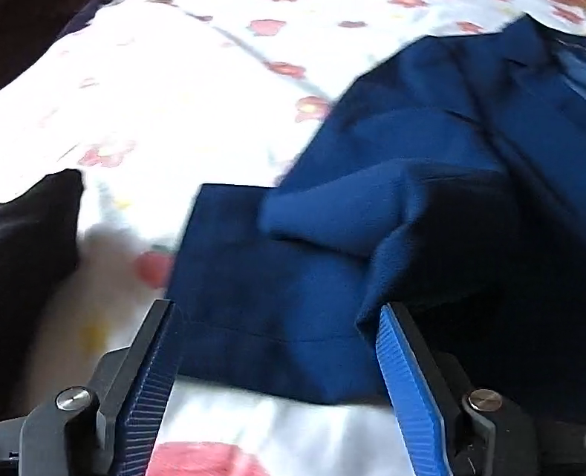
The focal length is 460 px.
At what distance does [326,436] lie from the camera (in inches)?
6.71

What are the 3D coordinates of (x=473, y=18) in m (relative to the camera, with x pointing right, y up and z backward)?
(0.213, 0.249, -0.471)

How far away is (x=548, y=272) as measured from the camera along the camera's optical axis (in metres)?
0.22

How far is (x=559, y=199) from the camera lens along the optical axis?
249mm

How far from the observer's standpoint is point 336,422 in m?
0.17

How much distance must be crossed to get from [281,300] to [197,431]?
7.3 centimetres

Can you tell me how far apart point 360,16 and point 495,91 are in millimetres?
211

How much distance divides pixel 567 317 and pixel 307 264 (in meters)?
0.14

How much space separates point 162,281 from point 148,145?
0.12m

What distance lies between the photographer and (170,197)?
0.27 m

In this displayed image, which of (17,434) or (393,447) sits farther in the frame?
(393,447)

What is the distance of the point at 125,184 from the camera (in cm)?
27.8

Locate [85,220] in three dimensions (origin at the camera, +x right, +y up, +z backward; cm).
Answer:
(-12.2, 0.9, -25.6)

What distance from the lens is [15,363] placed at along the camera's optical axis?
0.607 ft

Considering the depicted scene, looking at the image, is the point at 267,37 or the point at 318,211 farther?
the point at 267,37

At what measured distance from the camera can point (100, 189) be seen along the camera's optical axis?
0.906ft

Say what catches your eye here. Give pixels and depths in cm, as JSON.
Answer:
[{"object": "floral bedspread", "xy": [223, 47], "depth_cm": 40.9}]

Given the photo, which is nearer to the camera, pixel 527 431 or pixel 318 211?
pixel 527 431
